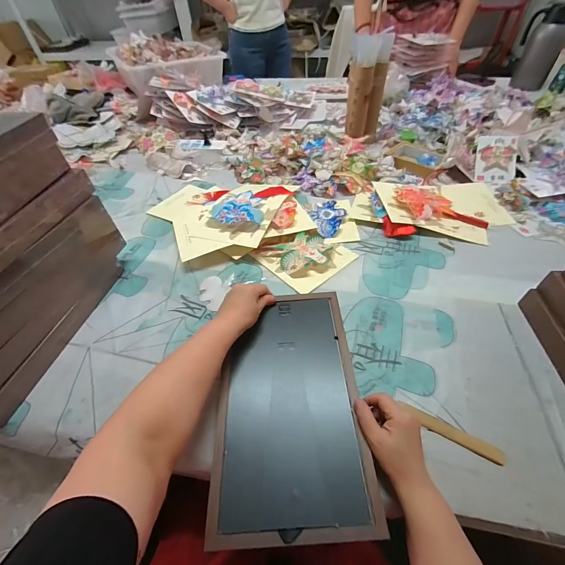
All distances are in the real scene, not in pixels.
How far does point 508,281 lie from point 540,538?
0.431 m

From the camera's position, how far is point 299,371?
1.478 feet

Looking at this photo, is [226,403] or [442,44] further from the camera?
[442,44]

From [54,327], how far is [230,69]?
6.208 ft

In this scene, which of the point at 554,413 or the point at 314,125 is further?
the point at 314,125

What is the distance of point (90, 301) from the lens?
0.590 metres

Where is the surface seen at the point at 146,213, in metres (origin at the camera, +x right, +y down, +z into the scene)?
(-0.382, -0.194, 0.839)

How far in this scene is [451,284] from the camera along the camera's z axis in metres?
0.615

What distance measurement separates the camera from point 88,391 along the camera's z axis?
488 mm

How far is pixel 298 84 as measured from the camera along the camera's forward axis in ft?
5.055

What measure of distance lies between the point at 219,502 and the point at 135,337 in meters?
0.334

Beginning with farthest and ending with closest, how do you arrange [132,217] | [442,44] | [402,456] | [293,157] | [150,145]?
[442,44] → [150,145] → [293,157] → [132,217] → [402,456]

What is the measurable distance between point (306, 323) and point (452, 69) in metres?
1.592

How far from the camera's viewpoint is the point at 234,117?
1155mm

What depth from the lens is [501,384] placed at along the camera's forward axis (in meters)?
0.451

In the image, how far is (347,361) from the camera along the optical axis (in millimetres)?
450

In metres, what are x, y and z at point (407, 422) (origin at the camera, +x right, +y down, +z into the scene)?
(0.154, 0.173, 0.359)

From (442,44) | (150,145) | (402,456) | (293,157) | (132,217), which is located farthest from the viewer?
(442,44)

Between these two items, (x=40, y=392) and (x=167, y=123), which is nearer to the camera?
(x=40, y=392)

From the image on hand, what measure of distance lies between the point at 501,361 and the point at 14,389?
0.788 meters

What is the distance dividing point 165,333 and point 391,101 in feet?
4.244

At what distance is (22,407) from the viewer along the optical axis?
1.566ft

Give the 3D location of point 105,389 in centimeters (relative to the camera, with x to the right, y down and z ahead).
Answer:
(-29.4, 17.9, 49.0)
